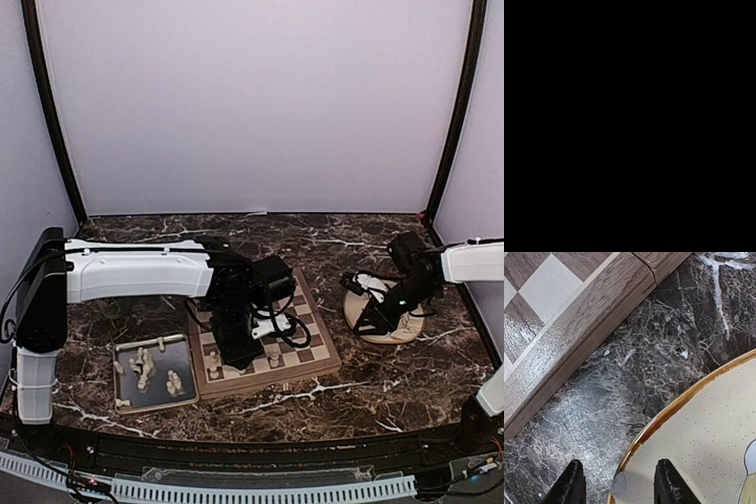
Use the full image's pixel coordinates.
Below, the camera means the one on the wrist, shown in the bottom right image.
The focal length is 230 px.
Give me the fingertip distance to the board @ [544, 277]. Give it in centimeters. I estimate 10.7 centimeters.
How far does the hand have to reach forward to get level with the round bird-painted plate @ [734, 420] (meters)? 0.016 meters ahead.
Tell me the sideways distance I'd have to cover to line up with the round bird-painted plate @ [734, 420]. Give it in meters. It comes to 0.057 meters right.
